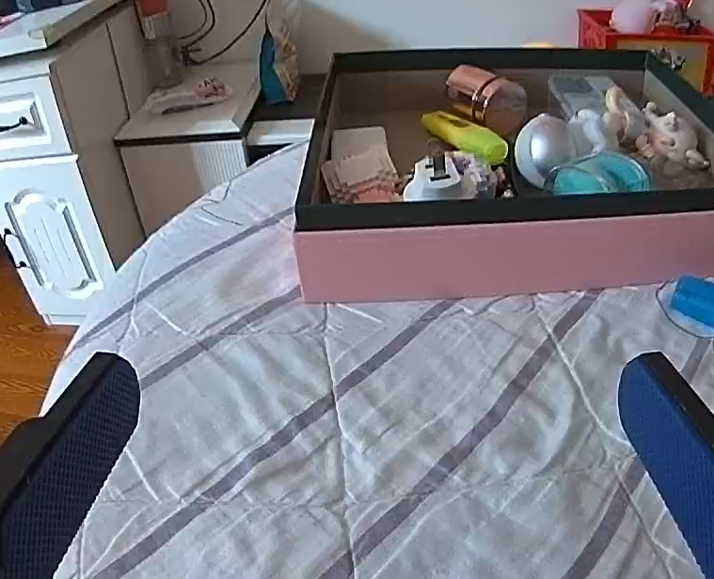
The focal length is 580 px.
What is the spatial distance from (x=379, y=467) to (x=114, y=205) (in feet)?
3.69

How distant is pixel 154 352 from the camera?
0.28 m

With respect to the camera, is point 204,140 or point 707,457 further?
point 204,140

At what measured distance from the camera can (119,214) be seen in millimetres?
1211

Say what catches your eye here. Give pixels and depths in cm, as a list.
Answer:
- silver dome (544,148): 34.4 cm
- white desk (10,97): 92.7 cm
- pink box (536,255): 28.5 cm
- yellow highlighter (463,137): 38.5 cm

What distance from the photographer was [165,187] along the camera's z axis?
123.5 cm

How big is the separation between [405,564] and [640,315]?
0.18 meters

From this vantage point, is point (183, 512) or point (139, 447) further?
point (139, 447)

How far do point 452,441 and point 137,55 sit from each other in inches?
50.87

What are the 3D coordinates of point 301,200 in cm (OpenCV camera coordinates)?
(-2.8, -4.5, 29.0)

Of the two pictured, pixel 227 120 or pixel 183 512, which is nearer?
pixel 183 512

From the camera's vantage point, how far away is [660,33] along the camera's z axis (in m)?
1.14

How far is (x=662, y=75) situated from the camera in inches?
16.08

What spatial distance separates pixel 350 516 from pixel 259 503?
0.04m

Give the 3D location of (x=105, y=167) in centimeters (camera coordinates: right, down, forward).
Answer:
(-53.9, -24.4, 113.8)

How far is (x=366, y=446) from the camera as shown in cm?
23.6

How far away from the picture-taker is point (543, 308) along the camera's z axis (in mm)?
291

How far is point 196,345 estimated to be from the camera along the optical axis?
285mm
